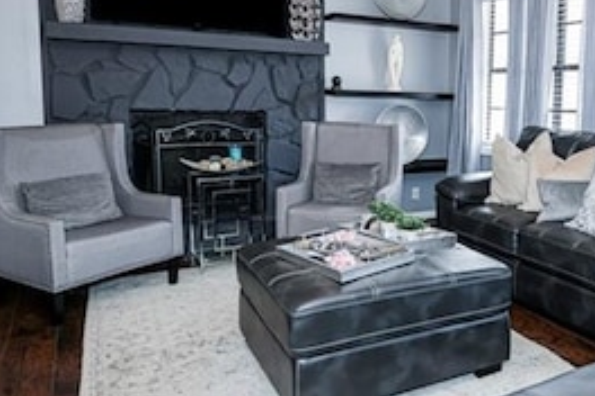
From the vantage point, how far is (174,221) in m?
3.91

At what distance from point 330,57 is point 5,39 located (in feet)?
7.44

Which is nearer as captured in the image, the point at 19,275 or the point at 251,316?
the point at 251,316

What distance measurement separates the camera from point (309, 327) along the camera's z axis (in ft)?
7.15

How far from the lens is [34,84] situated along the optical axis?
15.2ft

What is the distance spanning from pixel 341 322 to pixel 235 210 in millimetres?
2778

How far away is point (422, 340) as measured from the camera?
232cm

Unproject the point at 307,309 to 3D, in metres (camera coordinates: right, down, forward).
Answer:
(0.06, 0.38, 2.17)

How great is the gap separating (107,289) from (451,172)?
9.80 feet

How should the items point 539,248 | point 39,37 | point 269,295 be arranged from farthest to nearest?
point 39,37
point 539,248
point 269,295

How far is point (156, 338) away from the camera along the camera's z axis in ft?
10.4

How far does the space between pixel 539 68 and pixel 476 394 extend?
9.20 feet

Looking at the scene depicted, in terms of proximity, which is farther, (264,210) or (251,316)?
(264,210)

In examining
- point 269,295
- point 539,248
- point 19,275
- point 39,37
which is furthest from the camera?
point 39,37

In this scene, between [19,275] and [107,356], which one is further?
[19,275]

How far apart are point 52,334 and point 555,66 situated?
3526 millimetres

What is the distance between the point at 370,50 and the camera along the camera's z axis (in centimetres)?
541

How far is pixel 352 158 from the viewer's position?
4380mm

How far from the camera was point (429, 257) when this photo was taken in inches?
102

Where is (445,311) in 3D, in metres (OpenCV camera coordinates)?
(0.59, 0.45, 2.33)

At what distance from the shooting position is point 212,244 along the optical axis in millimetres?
4812

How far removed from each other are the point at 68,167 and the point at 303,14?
82.0 inches

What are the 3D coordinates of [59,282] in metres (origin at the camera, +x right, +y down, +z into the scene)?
(-1.09, 0.40, 3.44)
